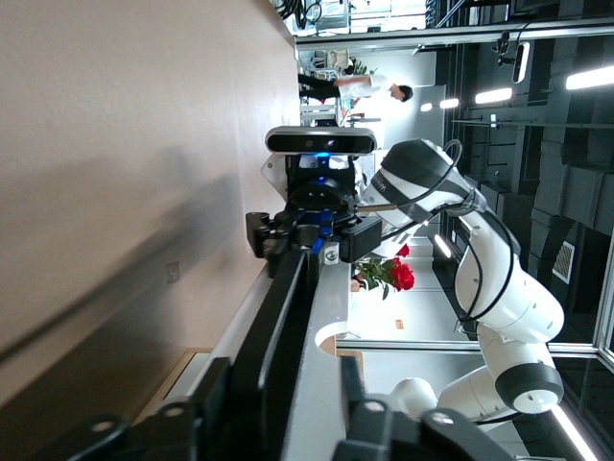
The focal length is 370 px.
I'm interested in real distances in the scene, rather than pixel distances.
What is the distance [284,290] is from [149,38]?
30.9 centimetres

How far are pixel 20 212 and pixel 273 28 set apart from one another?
89.2 cm

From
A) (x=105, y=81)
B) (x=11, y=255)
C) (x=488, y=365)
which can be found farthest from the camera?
(x=488, y=365)

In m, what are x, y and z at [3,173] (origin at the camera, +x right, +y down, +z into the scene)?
(-0.176, -0.035, 0.211)

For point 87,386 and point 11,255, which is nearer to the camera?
point 11,255

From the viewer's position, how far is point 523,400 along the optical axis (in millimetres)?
585

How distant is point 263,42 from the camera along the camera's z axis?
826mm

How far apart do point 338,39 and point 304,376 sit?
4.364 feet

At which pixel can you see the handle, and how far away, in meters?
(278, 327), 0.174 meters

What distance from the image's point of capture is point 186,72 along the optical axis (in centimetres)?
44.4

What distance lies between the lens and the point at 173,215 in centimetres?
41.1

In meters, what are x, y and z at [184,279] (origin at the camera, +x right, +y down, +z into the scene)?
(-0.147, 0.053, 0.437)

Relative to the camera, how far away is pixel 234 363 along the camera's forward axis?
0.148 m

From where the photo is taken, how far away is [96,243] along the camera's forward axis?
0.943 feet

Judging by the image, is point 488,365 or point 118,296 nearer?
point 118,296

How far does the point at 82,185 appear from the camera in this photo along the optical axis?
27.3 centimetres

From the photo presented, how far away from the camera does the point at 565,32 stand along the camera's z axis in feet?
3.841

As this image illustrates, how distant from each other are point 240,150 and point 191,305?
1.020 ft
